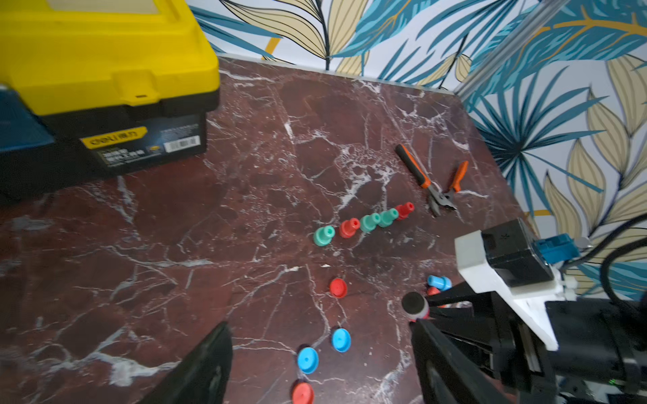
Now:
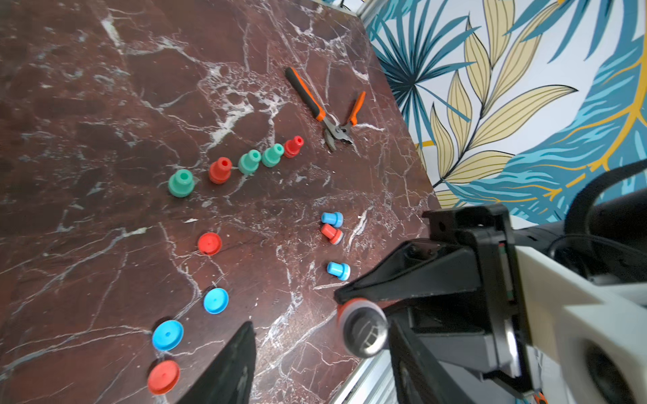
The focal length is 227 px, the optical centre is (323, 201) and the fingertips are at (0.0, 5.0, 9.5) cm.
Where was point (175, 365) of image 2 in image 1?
[310, 389]
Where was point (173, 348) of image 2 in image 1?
[309, 373]
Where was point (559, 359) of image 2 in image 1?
out of view
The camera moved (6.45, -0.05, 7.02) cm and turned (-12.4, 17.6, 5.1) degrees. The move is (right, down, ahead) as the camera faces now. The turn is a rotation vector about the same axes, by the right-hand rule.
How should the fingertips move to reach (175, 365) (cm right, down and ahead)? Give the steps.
Same point in image 1: (310, 389)
Lens distortion: small
With the camera's turn undone = (310, 389) rotated by (12.4, -17.6, -5.1) degrees = (257, 328)
Shift in x = 257 - 175 = 82 px
Pixels from centre = 257 - 323 = -66 px
Depth = (focal length * move right - pixels from centre * move ahead) / shift = (227 * 6.45 - (-66) * 7.02) / 82 = (1464.15 - (-463.32)) / 82 = 1927.47 / 82 = 23.5 cm
Right of the camera ~ -15.4 cm
Down from the camera ~ 16.0 cm
Offset = (right, down, depth) - fingertips = (-15.4, 16.0, 23.5) - (0.0, 5.0, 9.5) = (-15.4, 11.0, 14.0) cm
Between the fingers? no
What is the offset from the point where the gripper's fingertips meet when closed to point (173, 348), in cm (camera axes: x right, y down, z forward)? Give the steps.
Same point in image 1: (309, 373)
Lens distortion: small
With the camera's turn undone = (309, 373) rotated by (12.4, -17.6, -5.1) degrees = (254, 316)
Shift in x = 254 - 173 = 81 px
Pixels from centre = 254 - 323 = -69 px
Depth = (focal length * move right - pixels from centre * move ahead) / shift = (227 * 6.45 - (-69) * 7.02) / 81 = (1464.15 - (-484.38)) / 81 = 1948.53 / 81 = 24.1 cm
Right of the camera ~ -16.0 cm
Down from the camera ~ 14.8 cm
Offset = (right, down, depth) - fingertips = (-16.0, 14.8, 24.1) - (0.0, 5.0, 9.5) = (-16.0, 9.8, 14.6) cm
Between the fingers? no
